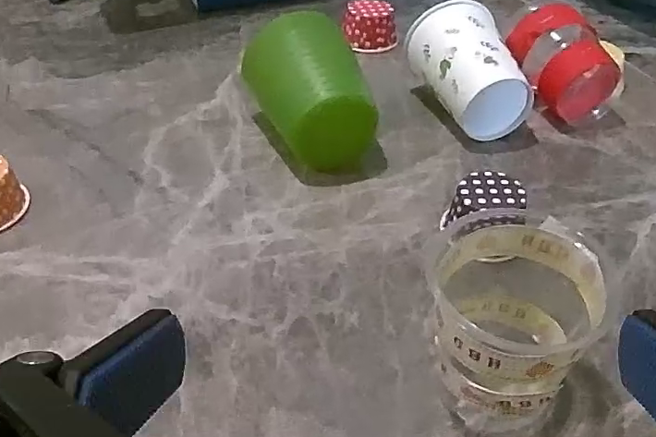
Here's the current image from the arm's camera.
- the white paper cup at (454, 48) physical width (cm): 5.5
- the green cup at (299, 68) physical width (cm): 6.3
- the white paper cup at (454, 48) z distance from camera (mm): 443
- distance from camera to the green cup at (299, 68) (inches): 15.8
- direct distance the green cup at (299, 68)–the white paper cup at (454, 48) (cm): 10.4
